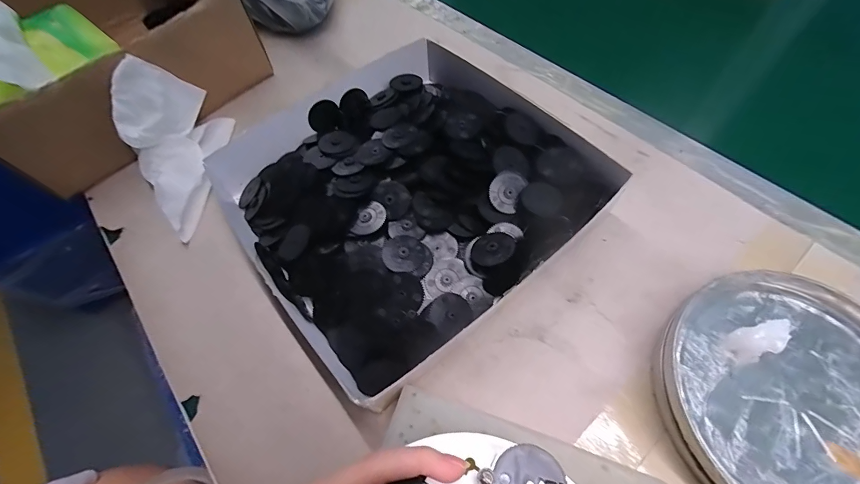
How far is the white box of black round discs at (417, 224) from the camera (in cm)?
25.9
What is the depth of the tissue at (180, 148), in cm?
26.7
